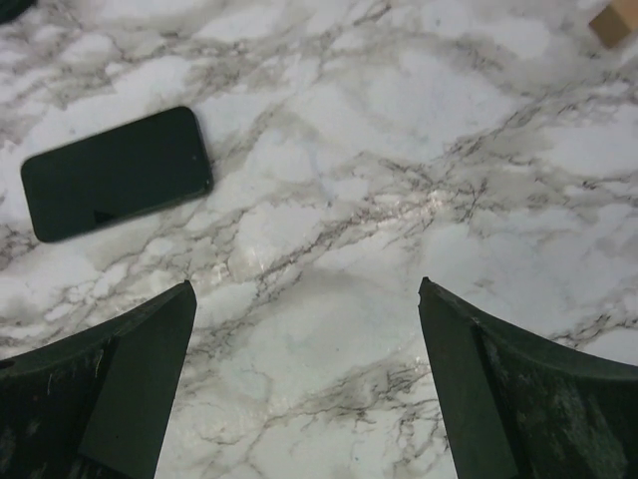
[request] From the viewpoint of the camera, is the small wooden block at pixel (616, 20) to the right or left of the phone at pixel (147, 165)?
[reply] Right
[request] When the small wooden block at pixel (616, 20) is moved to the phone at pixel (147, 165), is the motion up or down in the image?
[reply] Down
